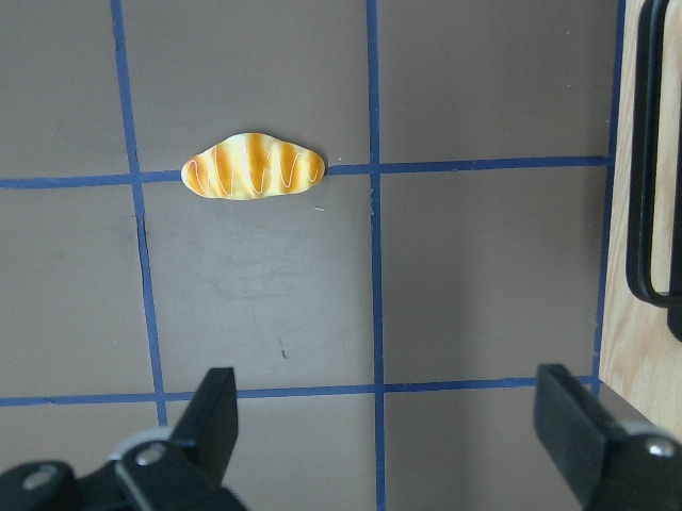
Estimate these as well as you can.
distance camera the roll at <255, 168>
Use centimetres. Tell me briefly.
Answer: Measured from the camera, the roll at <255, 168> is 46.9 cm away.
What depth would a depth sensor at the camera report for point <78, 23>, in centimetres? Tell me briefly.
Answer: Point <78, 23> is at a depth of 47.1 cm.
Which is the far one, point <313, 219> or point <216, 431>? Tell me briefly.
Answer: Comparing point <313, 219> with point <216, 431>, the object at greater depth is point <313, 219>.
which is deeper point <505, 479> or point <232, 396>
Tell me briefly.
Answer: Of point <505, 479> and point <232, 396>, the one with the larger depth is point <505, 479>.
What depth does the camera see point <94, 226> at, in centimetres? Tell me briefly.
Answer: The estimated depth of point <94, 226> from the camera is 51.0 cm.
Please report the distance between the lens and point <503, 312>. Use centimetres. Tell me briefly.
Answer: Relative to the camera, point <503, 312> sits at a depth of 53.5 cm.
